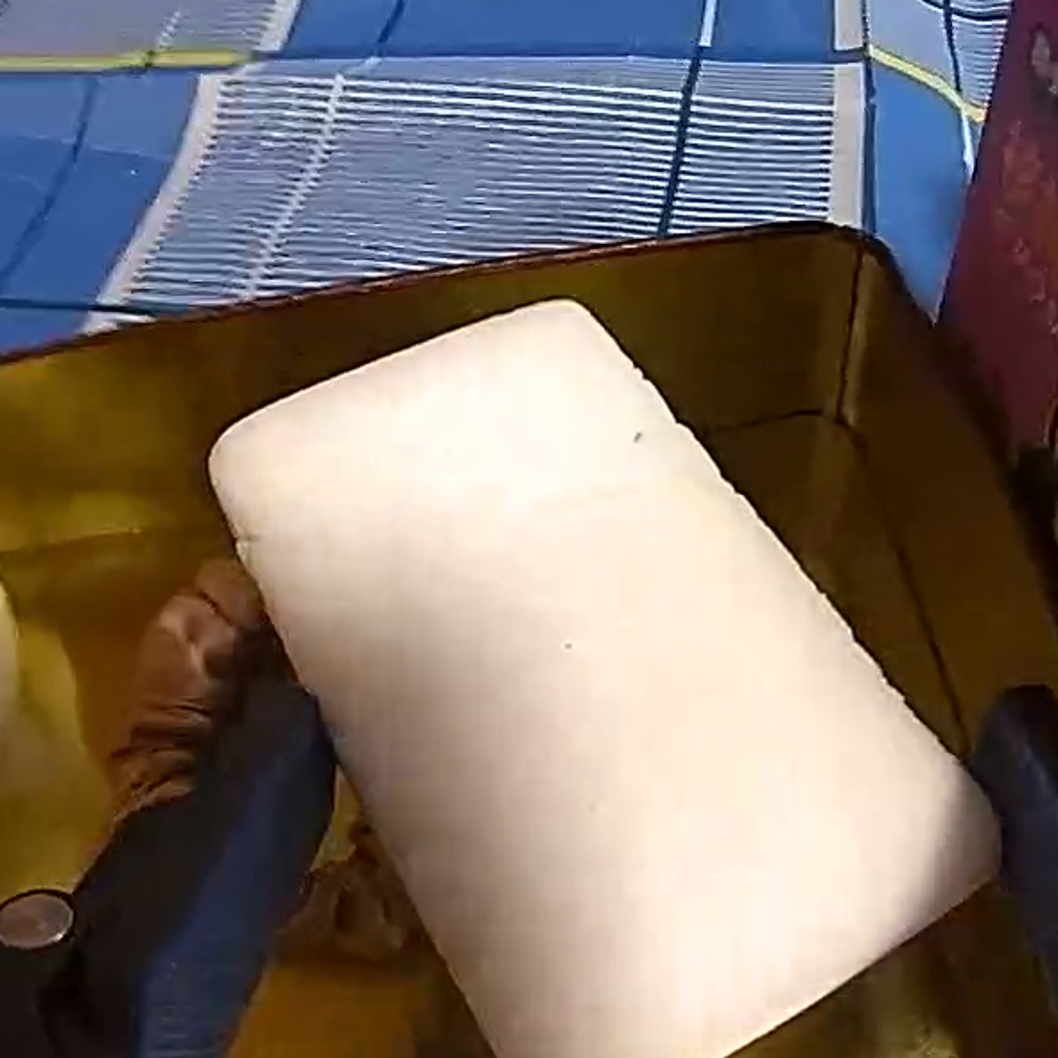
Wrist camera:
[request] Were both items moved onto the same ray from the camera without changing their distances, which would be the occluder, the white foam block at <589, 673> or the scrunchie?
[reply] The white foam block
[request] If columns are counted from the image's right edge, is the white foam block at <589, 673>'s column number minus the scrunchie's negative or positive?
[reply] Negative
[request] A person stands opposite the camera, facing it. Is 'reach left from the white foam block at <589, 673>' the right advice for getting the scrunchie?
[reply] No
[request] Were both items moved onto the same ray from the camera without changing their distances, which would be the occluder, the white foam block at <589, 673> or the scrunchie?
[reply] The white foam block
